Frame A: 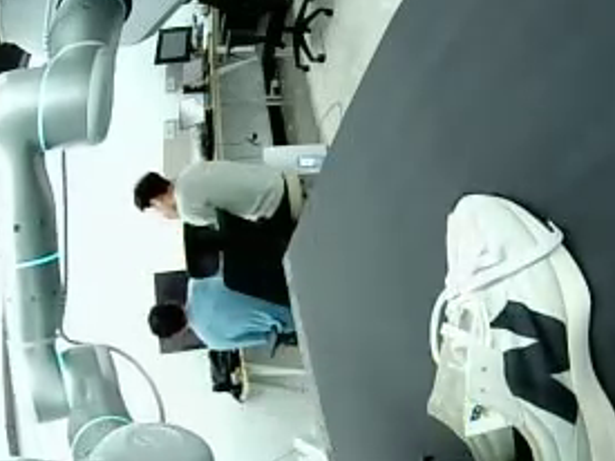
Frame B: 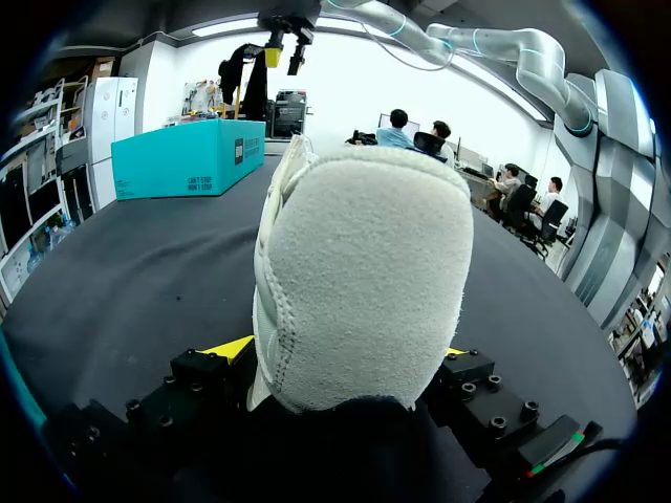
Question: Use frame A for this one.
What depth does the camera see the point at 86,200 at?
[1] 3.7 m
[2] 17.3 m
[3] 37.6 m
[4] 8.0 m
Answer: [1] 3.7 m

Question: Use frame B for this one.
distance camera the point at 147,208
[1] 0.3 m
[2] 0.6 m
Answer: [1] 0.3 m

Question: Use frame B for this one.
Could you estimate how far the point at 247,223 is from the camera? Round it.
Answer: 0.3 m.

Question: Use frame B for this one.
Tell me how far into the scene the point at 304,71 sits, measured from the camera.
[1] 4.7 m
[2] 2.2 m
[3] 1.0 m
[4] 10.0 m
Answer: [2] 2.2 m

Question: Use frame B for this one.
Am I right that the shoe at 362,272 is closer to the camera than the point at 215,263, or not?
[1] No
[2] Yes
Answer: [2] Yes

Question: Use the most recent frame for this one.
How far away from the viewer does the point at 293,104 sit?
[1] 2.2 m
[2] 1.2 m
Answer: [1] 2.2 m

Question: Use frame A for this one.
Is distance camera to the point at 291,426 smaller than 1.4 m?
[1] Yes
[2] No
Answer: [2] No

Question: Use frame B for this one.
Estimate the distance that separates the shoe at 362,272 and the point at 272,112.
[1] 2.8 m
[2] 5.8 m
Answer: [1] 2.8 m

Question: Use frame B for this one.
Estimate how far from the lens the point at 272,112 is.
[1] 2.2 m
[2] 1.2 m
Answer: [1] 2.2 m

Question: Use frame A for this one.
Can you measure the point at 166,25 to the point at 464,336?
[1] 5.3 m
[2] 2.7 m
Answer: [1] 5.3 m

